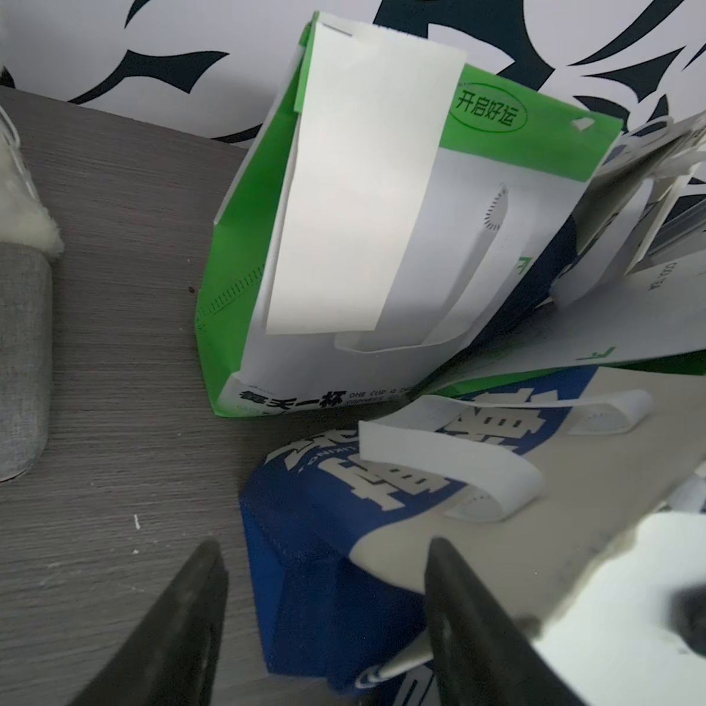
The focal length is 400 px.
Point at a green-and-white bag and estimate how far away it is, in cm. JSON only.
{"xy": [536, 202], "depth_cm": 22.0}
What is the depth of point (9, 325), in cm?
25.6
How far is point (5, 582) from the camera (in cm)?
23.9
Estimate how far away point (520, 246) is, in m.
0.24
